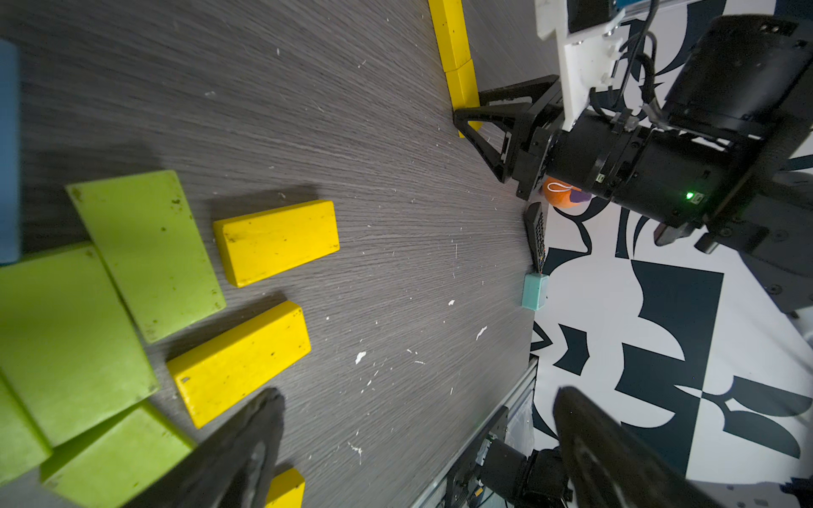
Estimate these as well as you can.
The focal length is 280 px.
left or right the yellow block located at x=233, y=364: left
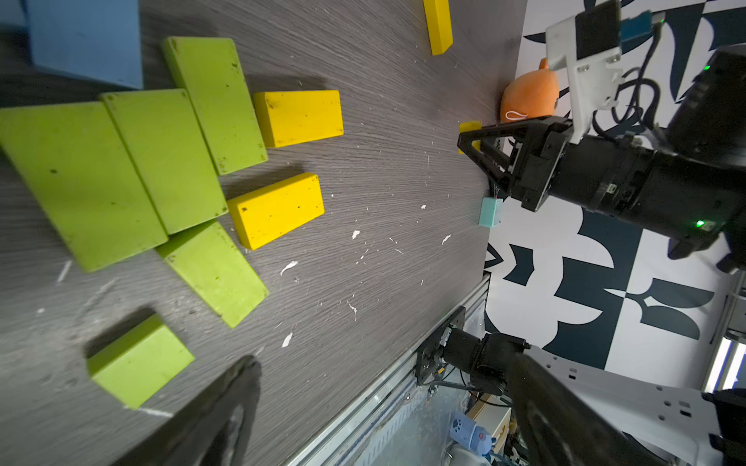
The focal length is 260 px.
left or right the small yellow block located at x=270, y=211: left
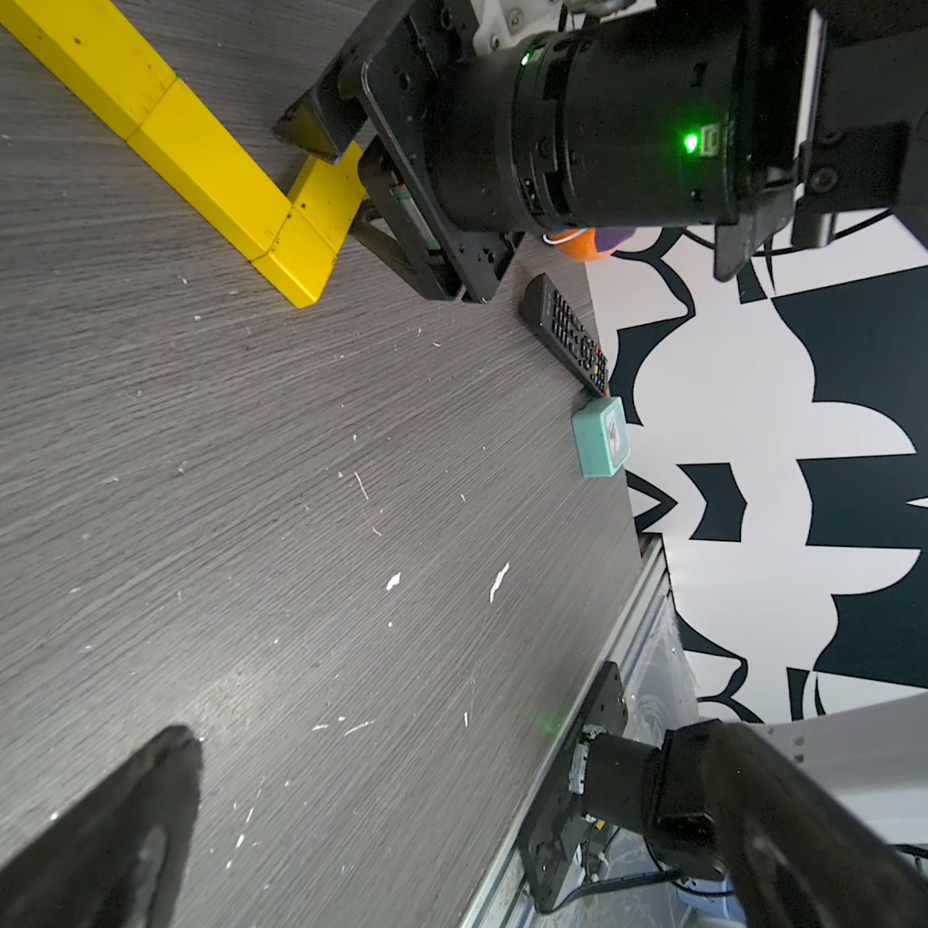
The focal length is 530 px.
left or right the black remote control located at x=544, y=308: right
